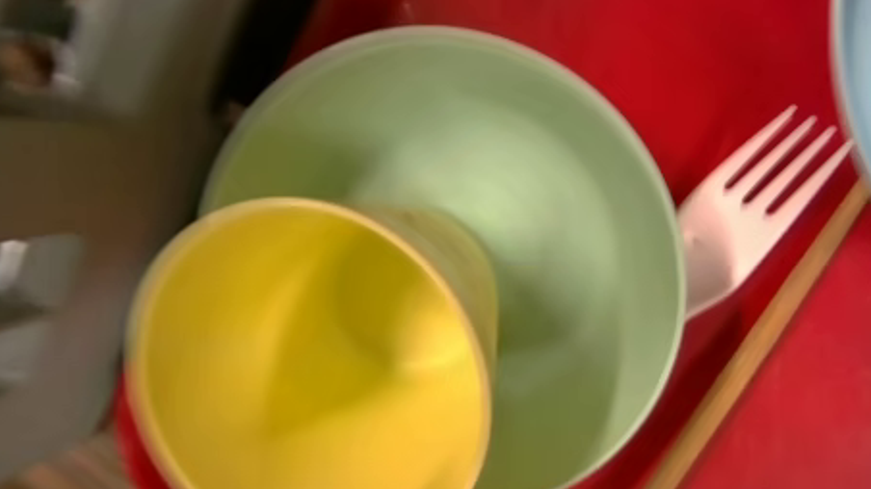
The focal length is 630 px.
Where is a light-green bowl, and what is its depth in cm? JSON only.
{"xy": [428, 118], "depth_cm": 16.0}
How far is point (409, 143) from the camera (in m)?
0.169
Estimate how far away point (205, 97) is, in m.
0.170
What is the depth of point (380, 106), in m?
0.156
